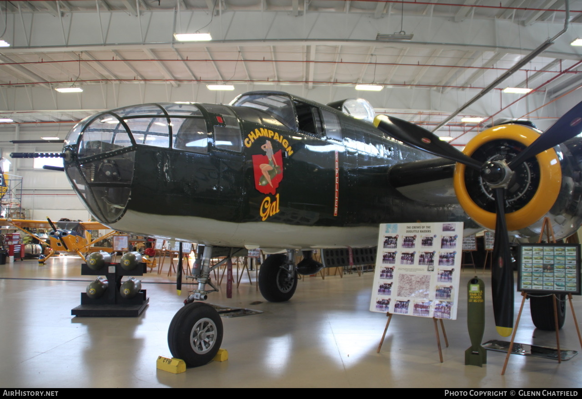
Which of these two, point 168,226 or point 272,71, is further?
point 272,71

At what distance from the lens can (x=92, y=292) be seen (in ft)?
24.7

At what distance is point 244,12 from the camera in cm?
1325

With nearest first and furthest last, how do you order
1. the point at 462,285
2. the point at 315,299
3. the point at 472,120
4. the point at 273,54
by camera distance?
the point at 315,299
the point at 462,285
the point at 273,54
the point at 472,120

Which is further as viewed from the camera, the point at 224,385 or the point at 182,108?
the point at 182,108

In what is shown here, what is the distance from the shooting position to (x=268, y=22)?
13.1 metres

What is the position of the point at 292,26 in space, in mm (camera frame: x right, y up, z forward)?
(36, 5480, 13016)

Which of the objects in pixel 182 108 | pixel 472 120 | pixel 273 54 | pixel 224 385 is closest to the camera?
pixel 224 385

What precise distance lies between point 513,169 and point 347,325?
3.38 metres

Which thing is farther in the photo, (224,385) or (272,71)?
(272,71)

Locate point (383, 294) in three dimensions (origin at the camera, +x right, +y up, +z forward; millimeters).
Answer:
(1119, -1150, 4965)

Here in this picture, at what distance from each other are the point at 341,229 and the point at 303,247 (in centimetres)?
64

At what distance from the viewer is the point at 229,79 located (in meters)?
20.1

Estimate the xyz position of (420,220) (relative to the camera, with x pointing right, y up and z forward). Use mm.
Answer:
(2284, -377, 7246)

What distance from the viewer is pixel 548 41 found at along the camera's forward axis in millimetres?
11531

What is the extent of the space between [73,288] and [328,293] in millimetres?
6798

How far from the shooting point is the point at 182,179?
4133 millimetres

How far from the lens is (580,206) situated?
4805 mm

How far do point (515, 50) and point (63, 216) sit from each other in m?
33.6

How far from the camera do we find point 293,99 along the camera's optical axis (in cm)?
555

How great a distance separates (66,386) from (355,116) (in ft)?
18.8

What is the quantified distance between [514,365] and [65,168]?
16.7 ft

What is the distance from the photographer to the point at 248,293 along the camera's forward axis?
10352 mm
